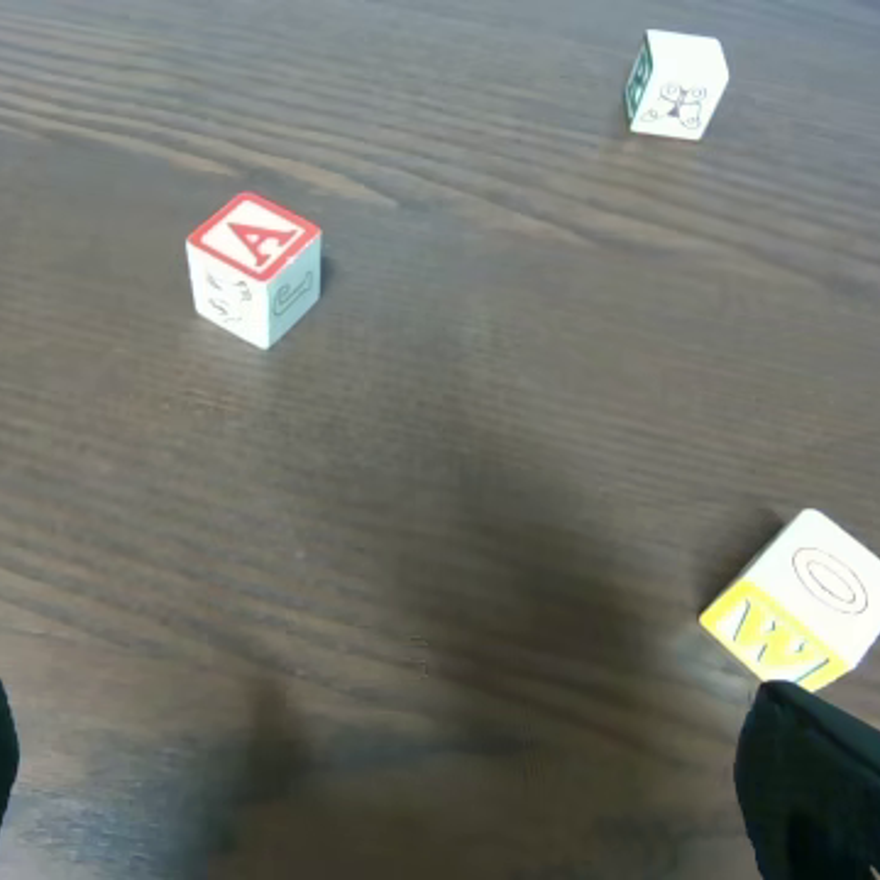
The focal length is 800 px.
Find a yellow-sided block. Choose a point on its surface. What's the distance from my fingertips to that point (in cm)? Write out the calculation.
Where the fingertips would meet: at (363, 722), depth ≈ 9.5 cm
Yellow-sided block: at (807, 602), depth ≈ 18.3 cm
Forward = object depth − fingertip depth = 18.3 − 9.5 = 8.8 cm
Right of the fingertips ≈ 10.2 cm
Down from the fingertips ≈ 0.4 cm
Straight-line distance = √(forward² + right² + down²) = √(8.8² + 10.2² + 0.4²) = 13.5 cm
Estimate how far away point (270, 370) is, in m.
0.246
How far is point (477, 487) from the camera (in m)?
0.228
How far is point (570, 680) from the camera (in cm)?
19.9
